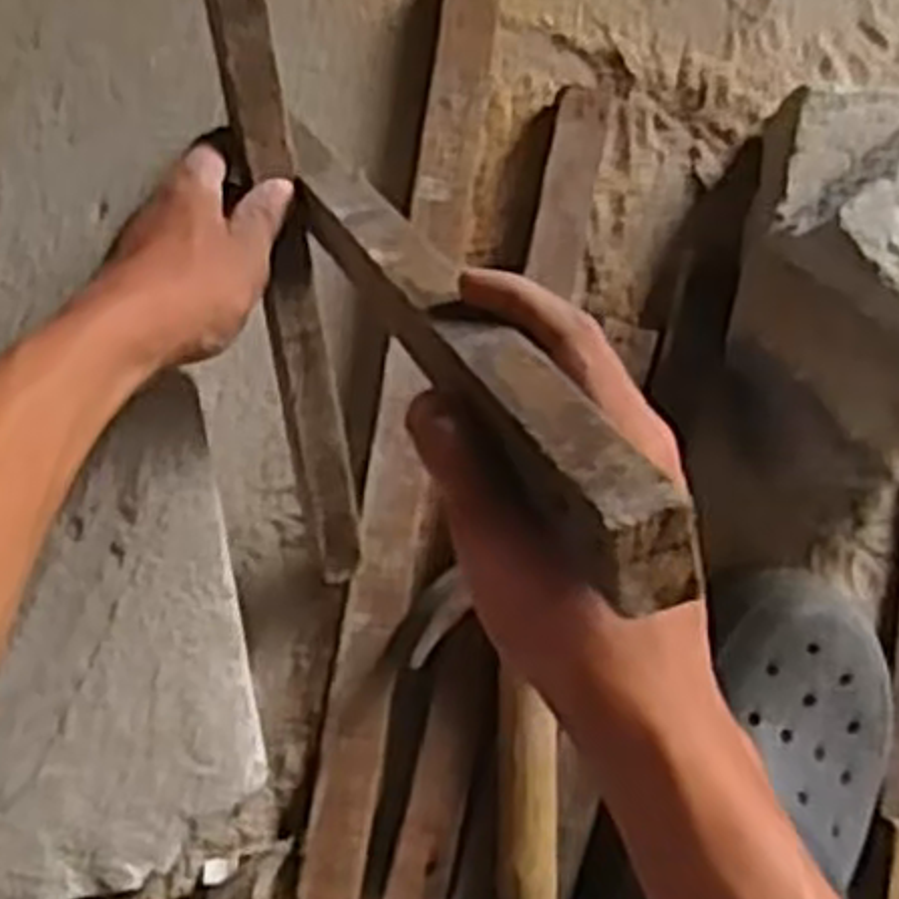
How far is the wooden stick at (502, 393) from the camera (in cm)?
48.0
